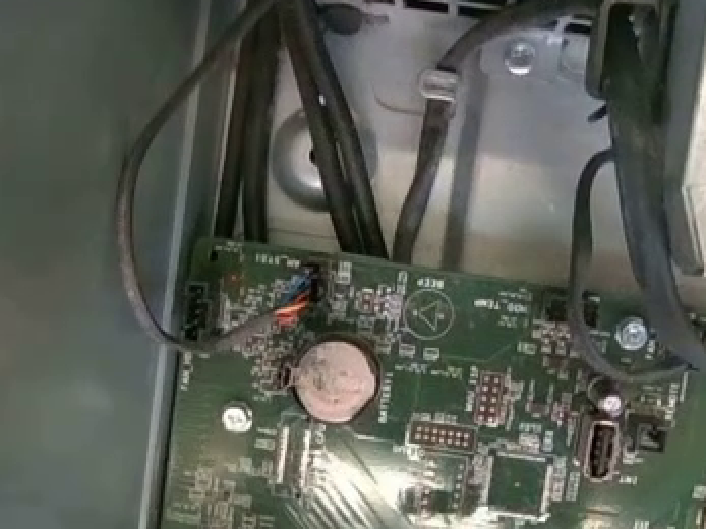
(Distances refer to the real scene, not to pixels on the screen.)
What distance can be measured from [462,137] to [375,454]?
0.283ft

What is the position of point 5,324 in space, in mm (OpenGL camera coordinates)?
(-53, -9, -129)

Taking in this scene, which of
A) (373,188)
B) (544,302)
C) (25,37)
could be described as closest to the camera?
(25,37)

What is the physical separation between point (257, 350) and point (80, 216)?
2.76 inches

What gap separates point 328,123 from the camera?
0.21 metres

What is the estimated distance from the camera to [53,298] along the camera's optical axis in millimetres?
144

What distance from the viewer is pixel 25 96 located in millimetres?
123

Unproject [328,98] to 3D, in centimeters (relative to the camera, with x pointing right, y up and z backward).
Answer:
(-0.6, 4.2, -20.8)

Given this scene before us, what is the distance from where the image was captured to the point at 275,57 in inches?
8.57

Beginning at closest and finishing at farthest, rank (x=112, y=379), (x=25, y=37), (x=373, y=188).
(x=25, y=37)
(x=112, y=379)
(x=373, y=188)

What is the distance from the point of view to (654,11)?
0.13 m

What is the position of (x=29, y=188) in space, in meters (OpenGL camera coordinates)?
(-0.049, 0.012, -0.129)

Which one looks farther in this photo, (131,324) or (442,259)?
(442,259)

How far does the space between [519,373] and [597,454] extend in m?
0.03

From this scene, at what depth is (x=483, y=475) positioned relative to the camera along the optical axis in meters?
0.20

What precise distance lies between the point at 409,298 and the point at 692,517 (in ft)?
0.30

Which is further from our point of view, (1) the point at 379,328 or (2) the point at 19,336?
(1) the point at 379,328

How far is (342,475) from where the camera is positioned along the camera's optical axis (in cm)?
20.6

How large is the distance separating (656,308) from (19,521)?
116 millimetres

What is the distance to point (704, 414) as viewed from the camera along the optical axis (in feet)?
0.64

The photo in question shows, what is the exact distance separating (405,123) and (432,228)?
2.9cm

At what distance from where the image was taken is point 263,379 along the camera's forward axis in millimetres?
207

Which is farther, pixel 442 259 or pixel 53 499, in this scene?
pixel 442 259
